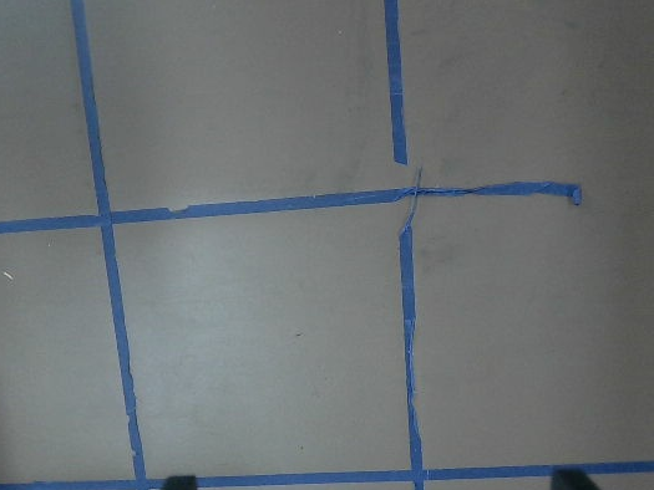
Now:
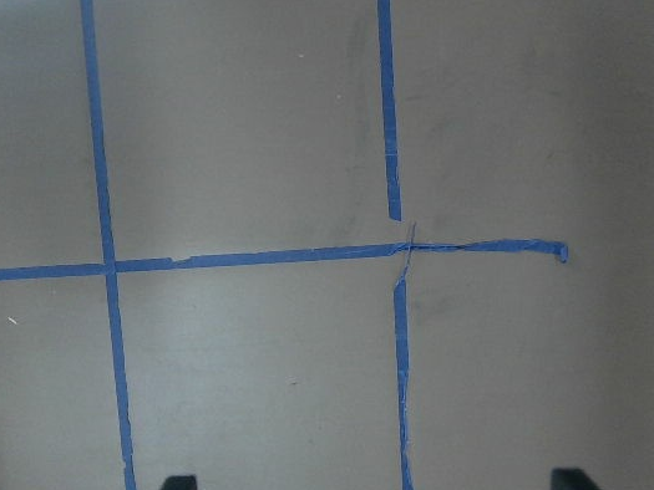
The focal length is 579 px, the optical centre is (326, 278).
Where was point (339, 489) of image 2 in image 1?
[345, 440]
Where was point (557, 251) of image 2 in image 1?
[570, 194]
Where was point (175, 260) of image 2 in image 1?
[172, 210]
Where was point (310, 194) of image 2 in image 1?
[311, 138]
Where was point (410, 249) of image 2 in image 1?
[416, 194]
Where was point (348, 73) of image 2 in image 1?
[349, 6]
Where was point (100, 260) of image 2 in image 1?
[95, 211]
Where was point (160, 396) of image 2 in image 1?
[161, 349]
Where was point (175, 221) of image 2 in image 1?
[170, 169]
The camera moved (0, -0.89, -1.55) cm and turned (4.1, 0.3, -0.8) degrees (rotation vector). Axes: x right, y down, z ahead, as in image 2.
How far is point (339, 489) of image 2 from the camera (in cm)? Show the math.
Same point in image 1: (345, 440)
Lens distortion: small
Without the rotation = (345, 440) rotated by (-4.1, -0.3, 0.8) degrees = (340, 486)
Shift in y = 486 - 489 = -3 px, too small to triangulate
Estimated depth ≈ 51.2 cm
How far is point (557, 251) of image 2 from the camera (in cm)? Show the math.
Same point in image 1: (570, 194)
Lens distortion: small
Without the rotation = (570, 194) rotated by (-4.1, -0.3, 0.8) degrees = (565, 239)
Shift in y = 239 - 251 = -12 px
Pixels from centre = 239 - 278 = -39 px
Depth = (focal length * move down - pixels from centre * move ahead) / shift = (579 * (-0.89) - (-39) * (-1.55)) / (-12) = (-515.31 - 60.45) / (-12) = -575.76 / (-12) = 48.0 cm
